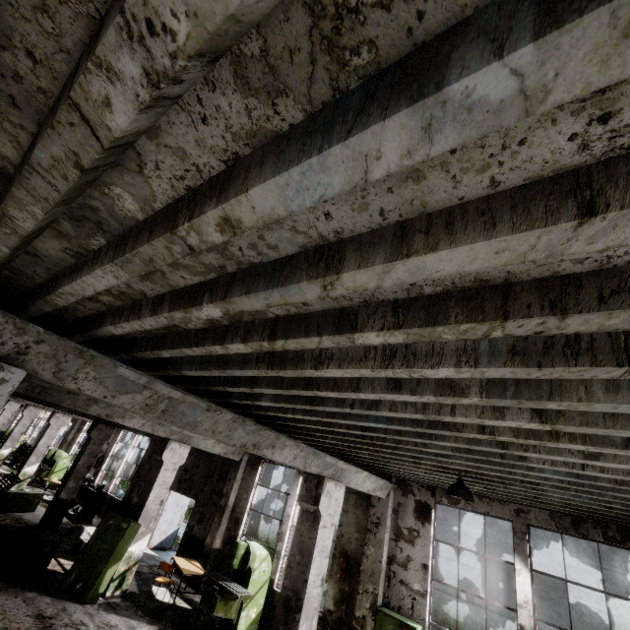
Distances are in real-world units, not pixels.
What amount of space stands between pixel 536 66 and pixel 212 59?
0.83 metres

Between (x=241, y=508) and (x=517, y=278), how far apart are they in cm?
1246

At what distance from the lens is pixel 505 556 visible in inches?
549

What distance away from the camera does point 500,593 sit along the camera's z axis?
13438 millimetres

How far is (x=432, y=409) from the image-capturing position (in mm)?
2938

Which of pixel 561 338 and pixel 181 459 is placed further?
pixel 181 459

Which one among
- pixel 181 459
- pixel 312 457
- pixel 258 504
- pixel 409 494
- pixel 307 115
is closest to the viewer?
pixel 307 115

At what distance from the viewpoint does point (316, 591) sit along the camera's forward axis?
5723mm

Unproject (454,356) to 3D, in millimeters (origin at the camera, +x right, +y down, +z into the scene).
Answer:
(881, 265, 1992)

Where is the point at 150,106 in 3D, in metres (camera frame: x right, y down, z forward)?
(-0.52, -0.65, 0.99)

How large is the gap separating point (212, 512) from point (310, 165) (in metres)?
13.9

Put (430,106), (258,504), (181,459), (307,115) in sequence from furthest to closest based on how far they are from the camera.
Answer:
(258,504) → (181,459) → (307,115) → (430,106)

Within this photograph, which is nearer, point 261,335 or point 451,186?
point 451,186

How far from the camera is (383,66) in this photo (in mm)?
864

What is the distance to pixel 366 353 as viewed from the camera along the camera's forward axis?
2.38 meters

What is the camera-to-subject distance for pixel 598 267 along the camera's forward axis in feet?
4.12

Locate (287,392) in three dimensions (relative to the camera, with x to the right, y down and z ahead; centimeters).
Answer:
(-30, 86, 350)

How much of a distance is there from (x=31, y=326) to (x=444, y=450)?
4829 mm

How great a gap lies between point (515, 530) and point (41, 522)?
52.2 feet

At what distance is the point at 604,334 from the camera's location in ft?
5.19

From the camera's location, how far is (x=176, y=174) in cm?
138

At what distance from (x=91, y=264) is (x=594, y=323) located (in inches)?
111
